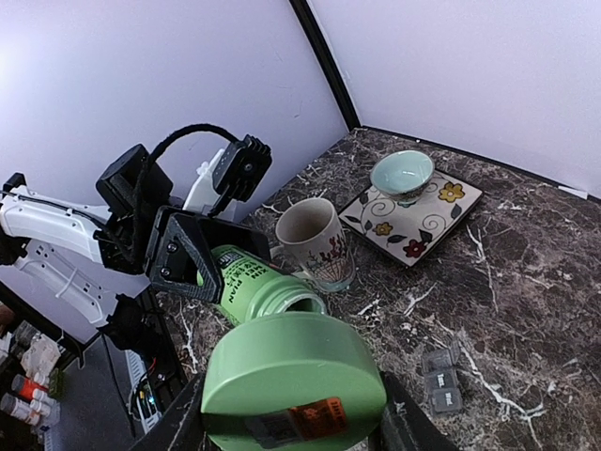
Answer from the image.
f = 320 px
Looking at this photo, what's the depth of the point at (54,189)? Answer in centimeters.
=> 56.6
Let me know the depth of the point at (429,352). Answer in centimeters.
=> 36.2
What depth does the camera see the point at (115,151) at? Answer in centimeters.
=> 61.6
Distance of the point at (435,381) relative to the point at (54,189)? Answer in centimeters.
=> 77.2
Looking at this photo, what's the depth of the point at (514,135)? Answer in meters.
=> 0.494
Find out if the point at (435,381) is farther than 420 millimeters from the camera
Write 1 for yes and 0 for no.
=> 0
